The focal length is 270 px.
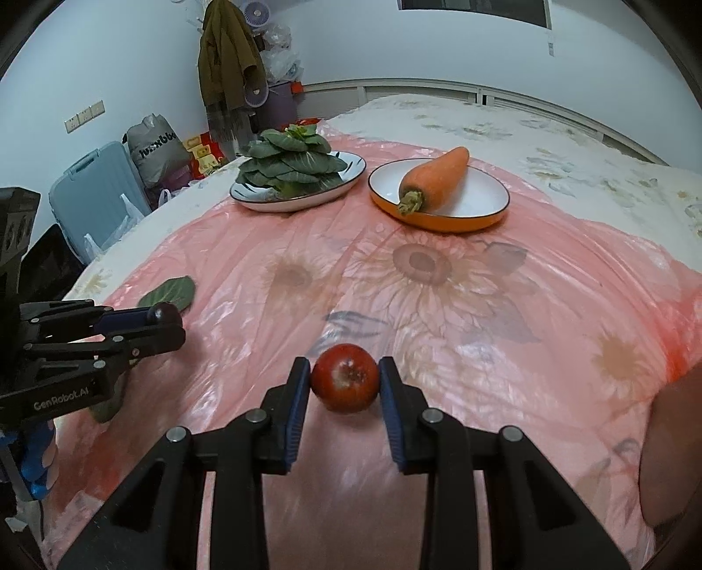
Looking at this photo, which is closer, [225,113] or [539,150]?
[539,150]

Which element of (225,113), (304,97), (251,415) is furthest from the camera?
(304,97)

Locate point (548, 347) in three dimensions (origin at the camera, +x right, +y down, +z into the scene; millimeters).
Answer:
(142, 37, 145)

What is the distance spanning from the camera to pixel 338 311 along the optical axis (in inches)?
7.43

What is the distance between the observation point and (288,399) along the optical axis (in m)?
0.082

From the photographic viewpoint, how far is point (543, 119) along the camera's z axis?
2.281 ft

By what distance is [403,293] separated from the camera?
0.636 feet

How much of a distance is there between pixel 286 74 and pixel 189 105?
728mm

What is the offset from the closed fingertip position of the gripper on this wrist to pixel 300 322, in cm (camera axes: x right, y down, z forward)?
(-3.1, -1.7, 5.6)

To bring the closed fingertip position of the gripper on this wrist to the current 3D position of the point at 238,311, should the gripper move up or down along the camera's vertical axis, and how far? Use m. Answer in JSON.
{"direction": "up", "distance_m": 0.023}

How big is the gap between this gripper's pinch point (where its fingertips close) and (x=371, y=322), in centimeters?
5.7

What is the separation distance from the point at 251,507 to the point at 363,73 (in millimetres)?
2021

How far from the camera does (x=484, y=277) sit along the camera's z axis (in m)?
0.197

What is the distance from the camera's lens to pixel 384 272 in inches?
8.29

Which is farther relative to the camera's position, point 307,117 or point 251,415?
point 307,117

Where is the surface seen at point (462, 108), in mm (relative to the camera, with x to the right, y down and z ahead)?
(435, -679, 742)

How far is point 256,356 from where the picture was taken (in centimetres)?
17.0

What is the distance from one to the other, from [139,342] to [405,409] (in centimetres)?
14.1

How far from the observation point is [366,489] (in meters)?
0.110

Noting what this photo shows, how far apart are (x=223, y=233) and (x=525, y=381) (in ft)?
1.040

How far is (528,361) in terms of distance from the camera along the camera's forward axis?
142mm

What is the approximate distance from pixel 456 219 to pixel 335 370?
0.198 meters

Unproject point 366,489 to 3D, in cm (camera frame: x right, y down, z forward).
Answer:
(1.2, 9.9, 11.0)

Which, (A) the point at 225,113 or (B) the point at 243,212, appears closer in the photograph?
(B) the point at 243,212

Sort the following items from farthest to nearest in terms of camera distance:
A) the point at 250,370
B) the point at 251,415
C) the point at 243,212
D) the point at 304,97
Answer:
1. the point at 304,97
2. the point at 243,212
3. the point at 250,370
4. the point at 251,415

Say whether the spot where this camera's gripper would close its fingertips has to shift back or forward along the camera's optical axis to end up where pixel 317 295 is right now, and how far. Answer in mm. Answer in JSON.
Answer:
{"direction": "forward", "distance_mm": 70}

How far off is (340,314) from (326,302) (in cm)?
1.5
